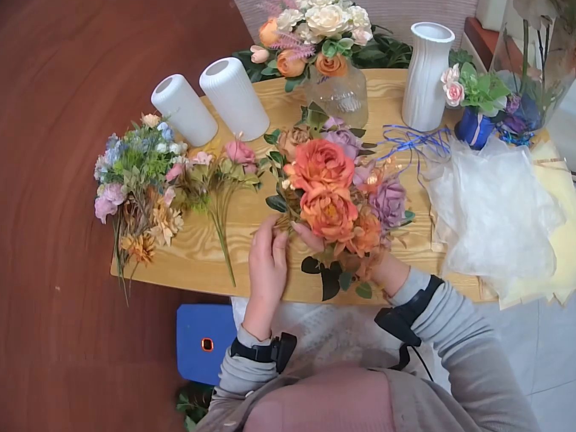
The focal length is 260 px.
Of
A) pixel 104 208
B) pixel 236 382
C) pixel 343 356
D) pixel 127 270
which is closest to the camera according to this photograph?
pixel 236 382

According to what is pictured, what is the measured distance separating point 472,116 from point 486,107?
91 mm

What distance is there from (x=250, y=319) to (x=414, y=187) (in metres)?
0.374

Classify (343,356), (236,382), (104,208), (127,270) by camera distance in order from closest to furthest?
(236,382) < (343,356) < (104,208) < (127,270)

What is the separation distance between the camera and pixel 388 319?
341 mm

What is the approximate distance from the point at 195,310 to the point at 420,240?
29.84 inches

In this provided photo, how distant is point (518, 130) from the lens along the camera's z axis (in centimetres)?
40.5

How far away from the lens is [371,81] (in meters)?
0.594

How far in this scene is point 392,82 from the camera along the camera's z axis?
1.867 ft

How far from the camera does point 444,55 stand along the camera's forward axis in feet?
1.050

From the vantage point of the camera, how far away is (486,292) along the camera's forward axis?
33.2 cm

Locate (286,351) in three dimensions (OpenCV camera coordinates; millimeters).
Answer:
(-7, 228, 400)

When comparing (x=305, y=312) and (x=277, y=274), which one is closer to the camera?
(x=277, y=274)

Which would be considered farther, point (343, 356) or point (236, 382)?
point (343, 356)

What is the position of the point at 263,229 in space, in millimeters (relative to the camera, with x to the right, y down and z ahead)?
(-37, 20, 394)

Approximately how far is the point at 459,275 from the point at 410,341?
0.469ft

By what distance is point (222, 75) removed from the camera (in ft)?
1.471

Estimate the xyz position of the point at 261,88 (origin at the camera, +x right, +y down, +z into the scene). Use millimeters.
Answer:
(-91, -387, 723)

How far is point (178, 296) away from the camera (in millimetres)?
860

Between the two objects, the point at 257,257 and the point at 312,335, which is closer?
the point at 257,257

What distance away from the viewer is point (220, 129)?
0.678 meters

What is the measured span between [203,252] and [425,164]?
1.620 ft

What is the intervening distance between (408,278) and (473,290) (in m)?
0.148
